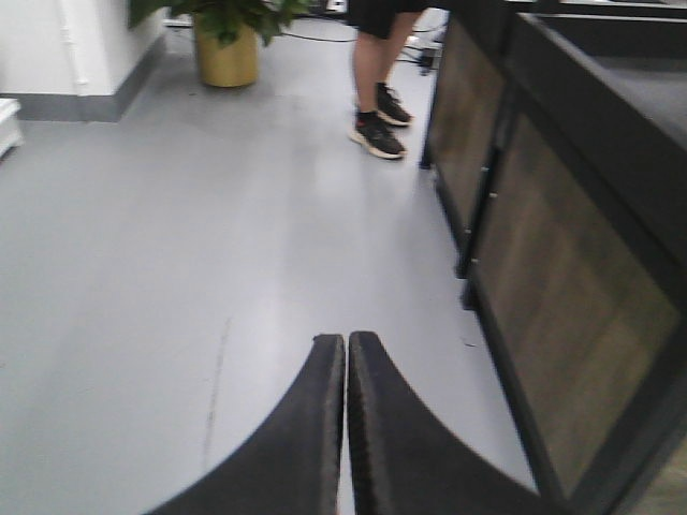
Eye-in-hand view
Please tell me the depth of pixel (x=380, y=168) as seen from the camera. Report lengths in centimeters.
About 206.1 centimeters
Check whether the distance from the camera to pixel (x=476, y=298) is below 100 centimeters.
No
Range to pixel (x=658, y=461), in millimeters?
About 716 millimeters
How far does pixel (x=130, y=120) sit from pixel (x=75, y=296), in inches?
About 43.1 inches
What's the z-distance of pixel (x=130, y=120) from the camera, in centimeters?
About 228.0 centimeters
